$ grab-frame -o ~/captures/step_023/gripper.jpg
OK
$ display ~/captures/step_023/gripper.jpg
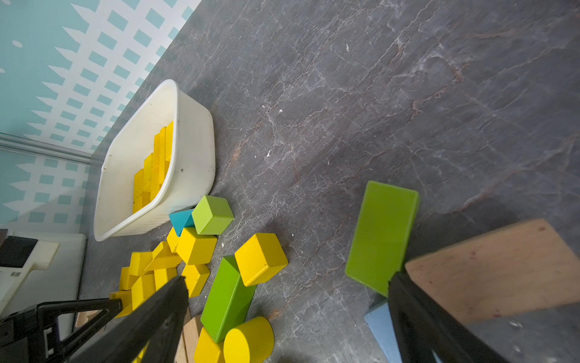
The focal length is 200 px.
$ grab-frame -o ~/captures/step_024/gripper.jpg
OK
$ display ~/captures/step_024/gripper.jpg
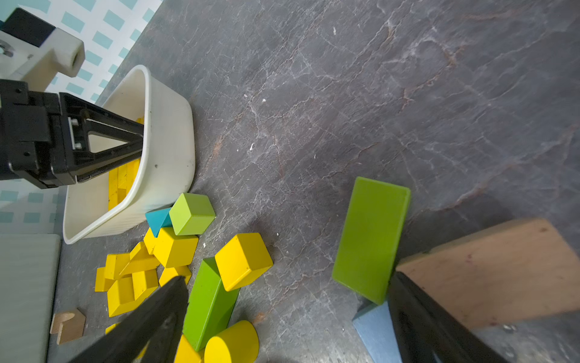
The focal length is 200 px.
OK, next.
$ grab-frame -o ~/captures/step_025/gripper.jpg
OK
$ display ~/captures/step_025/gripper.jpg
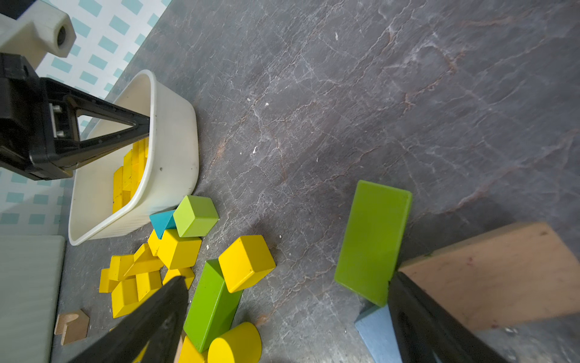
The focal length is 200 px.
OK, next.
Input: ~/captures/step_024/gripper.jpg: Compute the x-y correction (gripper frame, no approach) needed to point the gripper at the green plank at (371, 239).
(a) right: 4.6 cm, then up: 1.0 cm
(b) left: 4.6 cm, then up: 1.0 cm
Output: a
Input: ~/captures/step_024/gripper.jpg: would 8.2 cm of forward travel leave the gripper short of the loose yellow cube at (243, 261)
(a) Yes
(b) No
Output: b
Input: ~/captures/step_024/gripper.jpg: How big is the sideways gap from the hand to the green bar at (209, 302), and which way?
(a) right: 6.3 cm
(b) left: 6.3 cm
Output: b
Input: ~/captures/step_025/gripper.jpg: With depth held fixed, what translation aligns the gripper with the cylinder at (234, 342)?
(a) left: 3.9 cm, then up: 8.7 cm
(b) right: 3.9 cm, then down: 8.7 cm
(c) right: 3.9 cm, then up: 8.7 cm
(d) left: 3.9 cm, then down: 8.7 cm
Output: d
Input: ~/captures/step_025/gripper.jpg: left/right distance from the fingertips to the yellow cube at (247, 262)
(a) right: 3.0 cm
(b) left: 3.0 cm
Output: b
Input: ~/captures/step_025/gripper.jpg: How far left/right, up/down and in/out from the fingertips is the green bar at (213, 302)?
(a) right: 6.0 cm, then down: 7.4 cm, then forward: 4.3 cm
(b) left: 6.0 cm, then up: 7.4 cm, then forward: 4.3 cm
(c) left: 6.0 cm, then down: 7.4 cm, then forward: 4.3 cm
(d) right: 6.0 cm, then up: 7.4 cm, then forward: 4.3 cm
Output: c
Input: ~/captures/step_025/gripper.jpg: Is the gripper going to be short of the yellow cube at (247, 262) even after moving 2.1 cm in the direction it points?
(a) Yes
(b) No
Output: a
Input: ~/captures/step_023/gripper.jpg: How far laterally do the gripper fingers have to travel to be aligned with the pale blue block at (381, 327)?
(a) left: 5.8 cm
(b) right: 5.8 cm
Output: b
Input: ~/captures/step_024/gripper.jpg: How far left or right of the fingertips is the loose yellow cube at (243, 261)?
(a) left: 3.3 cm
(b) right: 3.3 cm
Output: a
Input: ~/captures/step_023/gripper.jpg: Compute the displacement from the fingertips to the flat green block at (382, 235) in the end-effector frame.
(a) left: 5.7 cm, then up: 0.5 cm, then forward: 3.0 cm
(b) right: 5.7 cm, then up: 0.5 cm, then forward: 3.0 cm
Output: b
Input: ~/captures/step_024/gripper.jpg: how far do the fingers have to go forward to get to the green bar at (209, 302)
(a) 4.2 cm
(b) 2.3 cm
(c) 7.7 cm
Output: a
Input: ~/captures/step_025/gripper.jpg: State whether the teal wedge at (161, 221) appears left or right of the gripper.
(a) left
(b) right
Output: a
